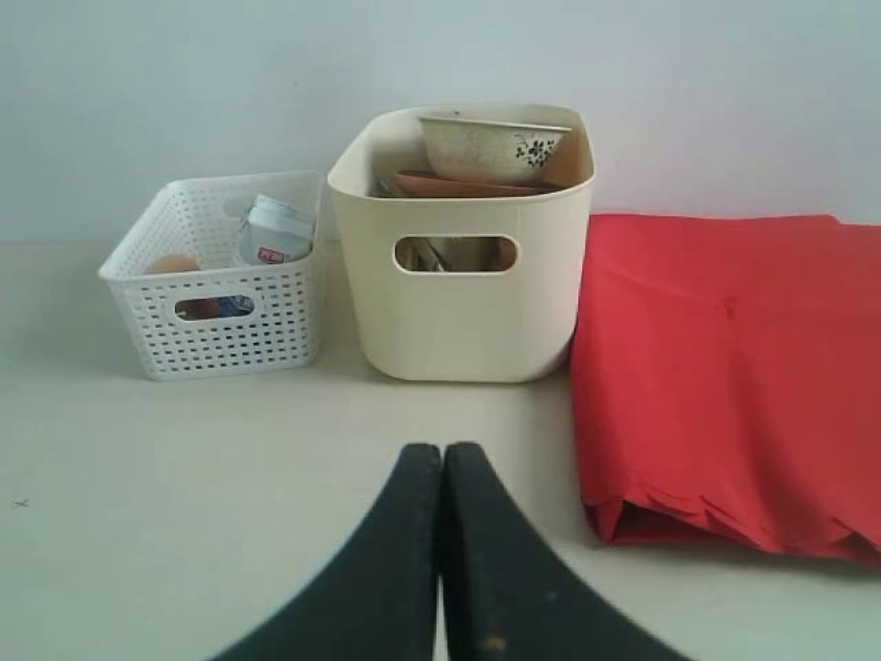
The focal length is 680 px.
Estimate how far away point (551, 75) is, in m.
0.619
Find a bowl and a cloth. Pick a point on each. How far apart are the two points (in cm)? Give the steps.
Bowl: at (465, 150), depth ≈ 52.0 cm
Cloth: at (726, 347), depth ≈ 48.2 cm
Difference across the image ≈ 23.5 cm
Depth difference = 52.0 − 48.2 = 3.8 cm
Straight-line distance = √(difference across the image² + depth difference²) = √(23.5² + 3.8²) = 23.8 cm
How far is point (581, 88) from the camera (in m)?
0.622
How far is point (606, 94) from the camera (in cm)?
62.2
